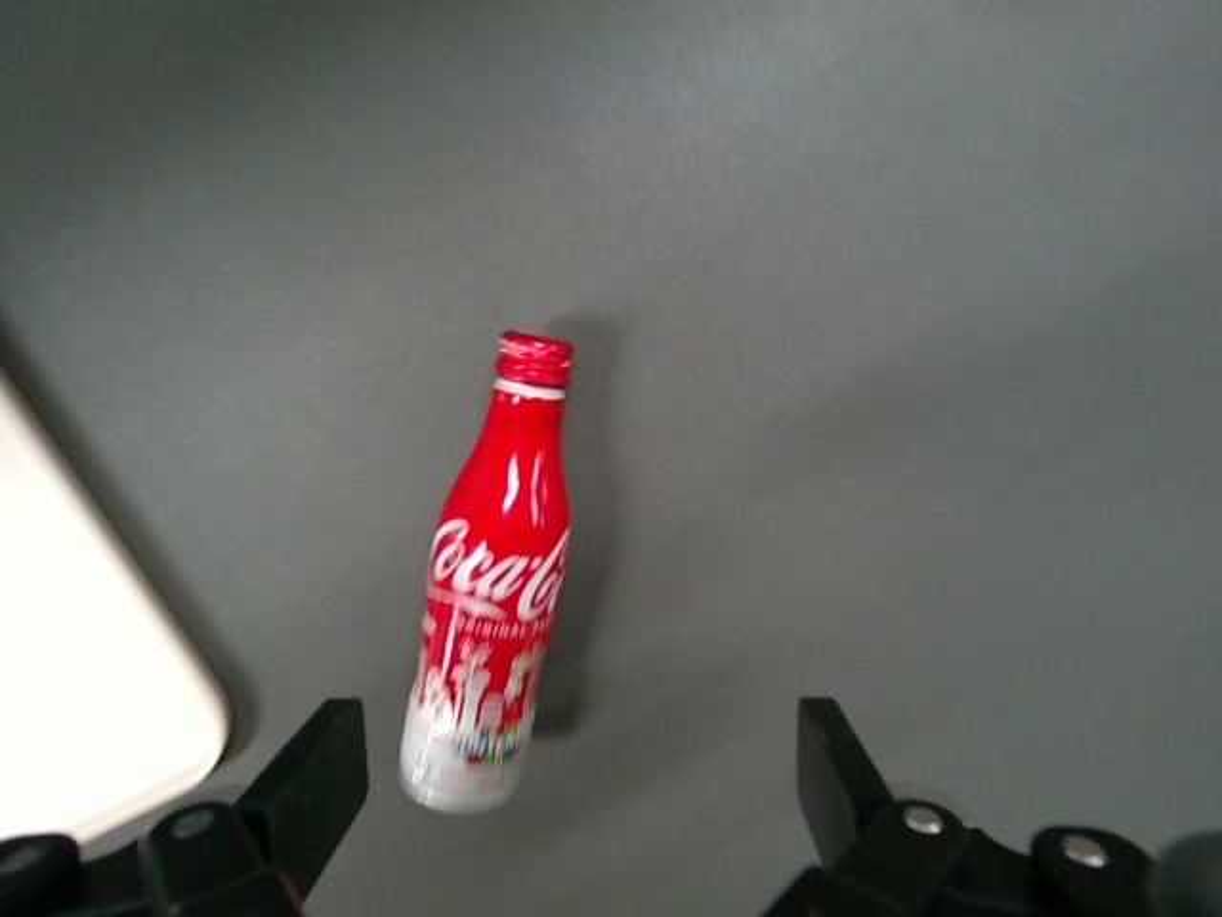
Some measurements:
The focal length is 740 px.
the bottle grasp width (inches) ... 2
